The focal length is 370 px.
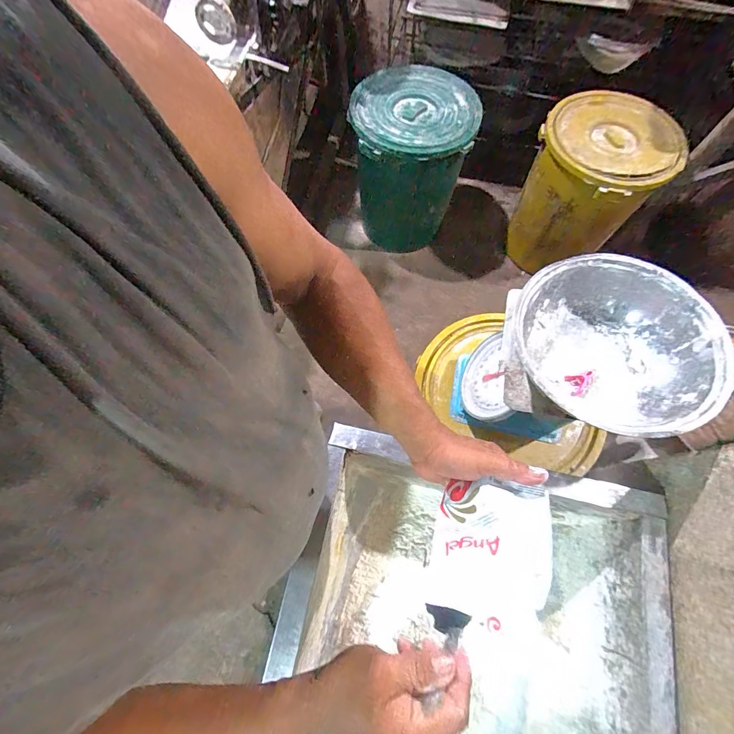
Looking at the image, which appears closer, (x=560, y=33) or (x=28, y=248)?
(x=28, y=248)

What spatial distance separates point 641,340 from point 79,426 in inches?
30.94

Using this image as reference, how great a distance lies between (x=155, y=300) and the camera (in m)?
0.178

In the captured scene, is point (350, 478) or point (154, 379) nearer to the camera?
point (154, 379)

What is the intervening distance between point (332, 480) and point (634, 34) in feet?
5.679

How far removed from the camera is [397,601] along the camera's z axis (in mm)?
712

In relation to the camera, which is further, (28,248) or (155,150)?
(155,150)

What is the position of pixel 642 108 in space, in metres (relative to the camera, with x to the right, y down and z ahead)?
(0.946, -0.888, 1.282)

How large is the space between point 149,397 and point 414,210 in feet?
5.400

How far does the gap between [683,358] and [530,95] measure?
155.5cm

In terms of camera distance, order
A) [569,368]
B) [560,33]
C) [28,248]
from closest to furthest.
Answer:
[28,248]
[569,368]
[560,33]

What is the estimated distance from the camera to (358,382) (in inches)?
16.45

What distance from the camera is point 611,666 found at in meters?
0.560

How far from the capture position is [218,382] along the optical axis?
0.219 meters

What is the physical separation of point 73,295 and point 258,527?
0.222 metres

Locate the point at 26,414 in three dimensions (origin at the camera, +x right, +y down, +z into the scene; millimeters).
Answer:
(-134, 19, 147)

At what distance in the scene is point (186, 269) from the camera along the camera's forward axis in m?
0.192

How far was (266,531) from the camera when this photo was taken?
1.039 ft

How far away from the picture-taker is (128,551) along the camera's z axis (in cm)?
20.0

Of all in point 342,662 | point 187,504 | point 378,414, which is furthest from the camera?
point 378,414

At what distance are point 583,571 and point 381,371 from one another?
1.943ft

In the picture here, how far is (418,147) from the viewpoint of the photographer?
4.090ft

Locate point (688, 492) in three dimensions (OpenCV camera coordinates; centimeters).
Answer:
(48.4, 18.9, 56.3)
